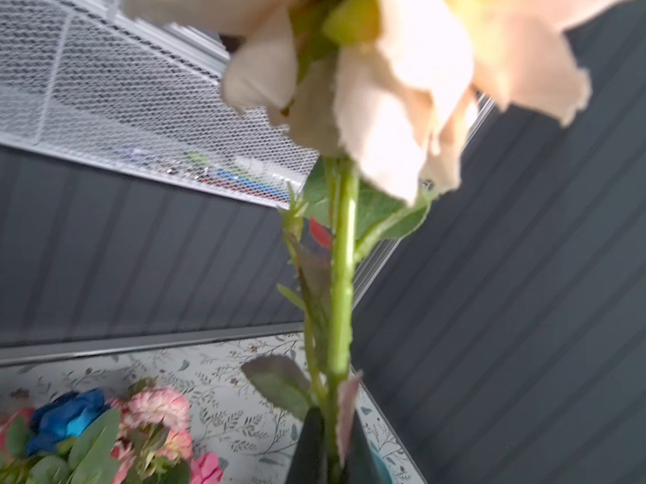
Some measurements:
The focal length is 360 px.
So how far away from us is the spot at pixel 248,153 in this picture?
45.9 centimetres or so.
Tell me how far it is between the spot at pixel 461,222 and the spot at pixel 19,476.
Close to 75.9 centimetres.
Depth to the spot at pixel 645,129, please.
It's about 57.3 centimetres away.
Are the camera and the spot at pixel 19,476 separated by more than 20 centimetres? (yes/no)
yes
